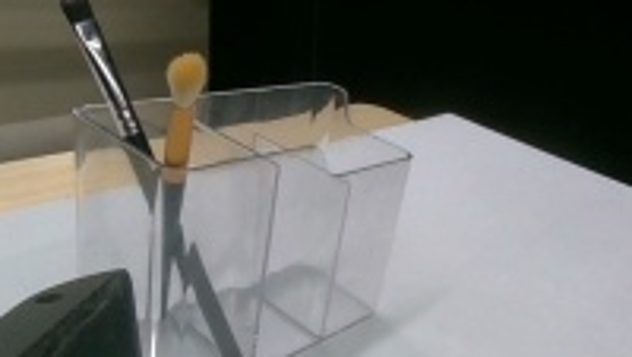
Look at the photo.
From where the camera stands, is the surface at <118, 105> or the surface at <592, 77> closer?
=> The surface at <118, 105>
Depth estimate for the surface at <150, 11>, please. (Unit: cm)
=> 177.4 cm
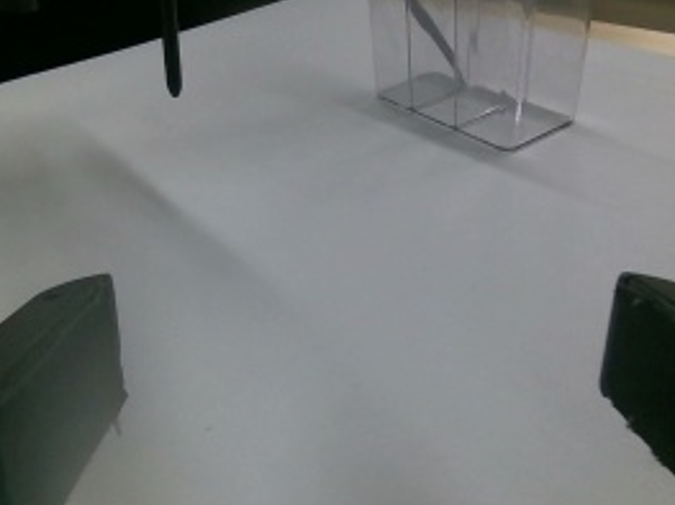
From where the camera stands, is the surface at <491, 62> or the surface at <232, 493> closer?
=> The surface at <232, 493>
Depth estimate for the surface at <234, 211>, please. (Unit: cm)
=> 30.0 cm
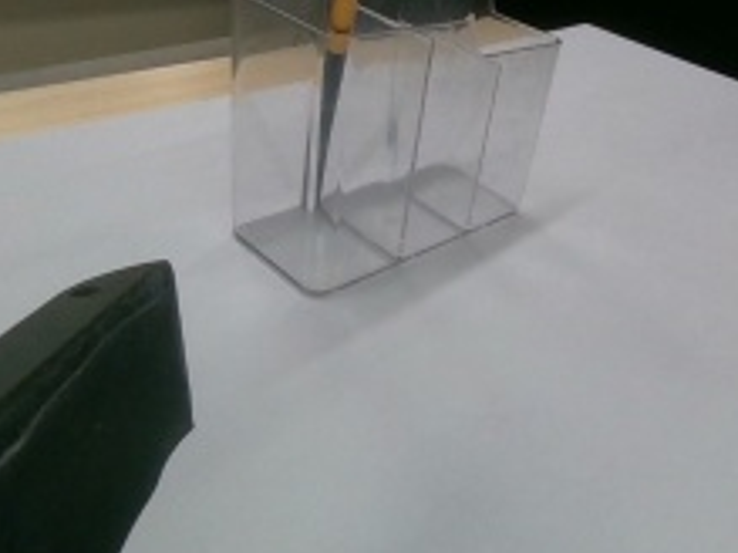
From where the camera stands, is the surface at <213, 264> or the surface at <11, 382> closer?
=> The surface at <11, 382>
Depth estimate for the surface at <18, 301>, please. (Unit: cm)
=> 26.4 cm
